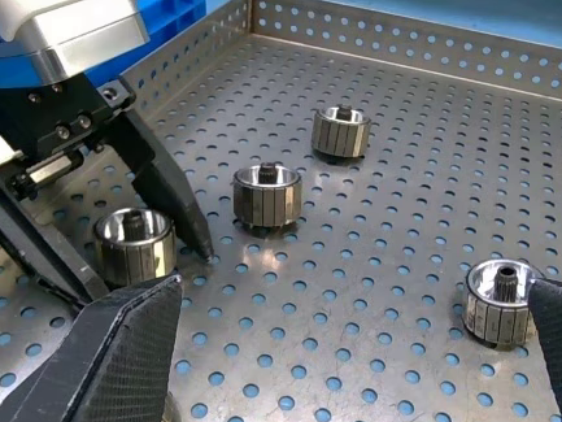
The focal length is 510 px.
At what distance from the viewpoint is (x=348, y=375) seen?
204mm

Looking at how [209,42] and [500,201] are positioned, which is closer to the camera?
[500,201]

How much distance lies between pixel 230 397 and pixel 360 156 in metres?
0.18

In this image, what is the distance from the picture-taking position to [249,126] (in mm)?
350

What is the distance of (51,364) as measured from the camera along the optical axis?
6.7 centimetres

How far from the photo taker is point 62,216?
274 mm

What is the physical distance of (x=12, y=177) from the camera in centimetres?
20.3

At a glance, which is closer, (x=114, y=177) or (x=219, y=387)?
(x=219, y=387)

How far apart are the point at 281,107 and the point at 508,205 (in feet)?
0.55

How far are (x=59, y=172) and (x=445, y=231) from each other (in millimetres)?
194

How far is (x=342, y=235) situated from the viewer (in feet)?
0.88

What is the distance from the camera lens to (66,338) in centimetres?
7.2

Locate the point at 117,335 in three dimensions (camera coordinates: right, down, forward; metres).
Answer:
(-0.023, 0.018, 0.072)

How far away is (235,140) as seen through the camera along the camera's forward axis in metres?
0.33

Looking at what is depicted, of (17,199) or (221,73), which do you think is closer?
(17,199)

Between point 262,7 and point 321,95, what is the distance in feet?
0.41

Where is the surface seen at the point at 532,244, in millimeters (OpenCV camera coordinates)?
(136, 18, 272)

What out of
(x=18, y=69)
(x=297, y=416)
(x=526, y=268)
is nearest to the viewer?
(x=18, y=69)

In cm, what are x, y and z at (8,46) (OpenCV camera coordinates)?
(-7.9, -4.8, 15.3)

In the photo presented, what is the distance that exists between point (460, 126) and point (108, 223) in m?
0.25

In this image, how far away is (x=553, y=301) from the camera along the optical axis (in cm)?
9.1

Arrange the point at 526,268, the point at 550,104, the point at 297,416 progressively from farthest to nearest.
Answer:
the point at 550,104
the point at 526,268
the point at 297,416

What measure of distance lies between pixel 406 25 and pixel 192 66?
181 mm
